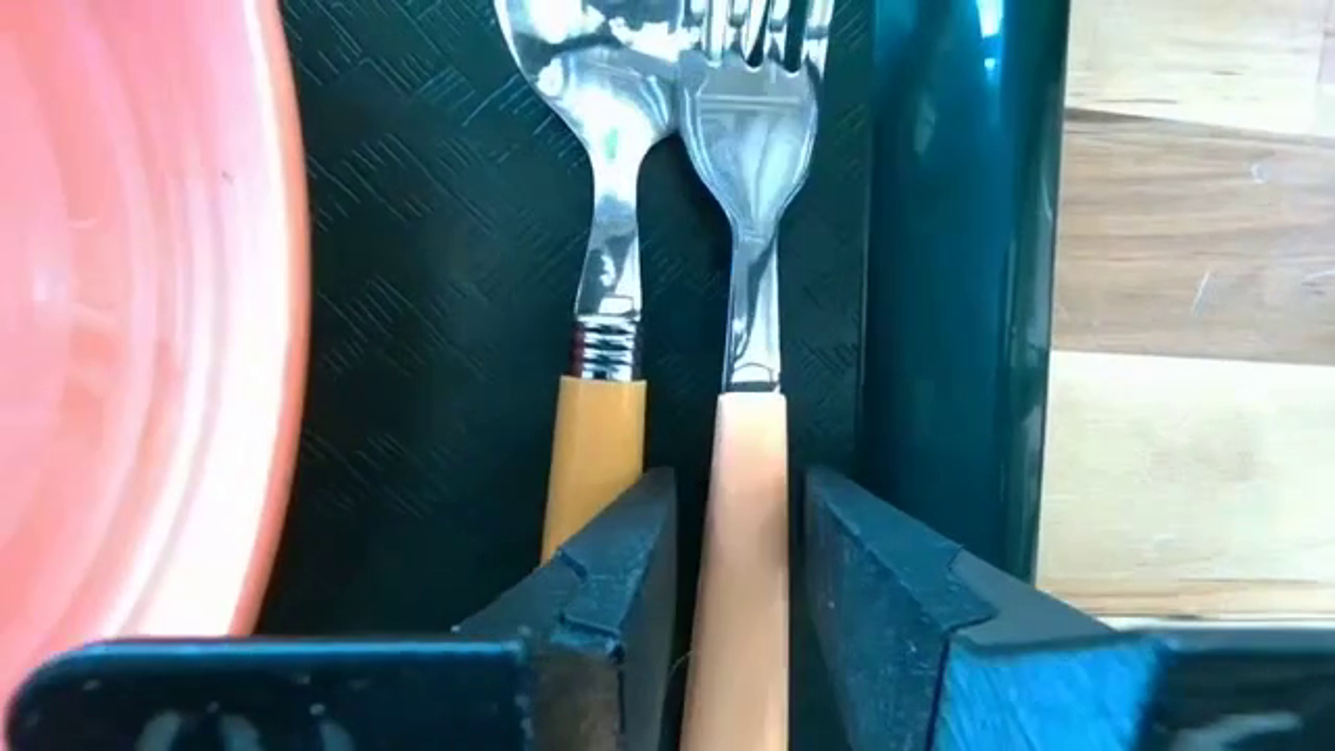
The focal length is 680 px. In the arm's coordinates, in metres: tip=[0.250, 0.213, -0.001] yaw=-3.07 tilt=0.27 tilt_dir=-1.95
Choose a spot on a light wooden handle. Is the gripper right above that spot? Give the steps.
Light wooden handle: pixel (745, 480)
Going straight down, the gripper lands at: (745, 491)
Offset right in the image ≈ -0.002 m
Offset up in the image ≈ 0.004 m
Image right, in the arm's axes = (cos(yaw), sin(yaw)) = (cos(-3.07), sin(-3.07)) = (-0.997, -0.072)
Image up, in the arm's axes = (-sin(yaw), cos(yaw)) = (0.072, -0.997)
Move = offset right × image right + offset up × image up = -0.002 × (-0.997, -0.072) + 0.004 × (0.072, -0.997) = (0.002, -0.004) m
Goal = tip + move = (0.250, 0.213) + (0.002, -0.004) = (0.252, 0.209) m
Length of the move = √(0.002² + (-0.004)²) = 0.004 m
Lined up (within 0.02 m)? 0.004 < 0.02, so yes
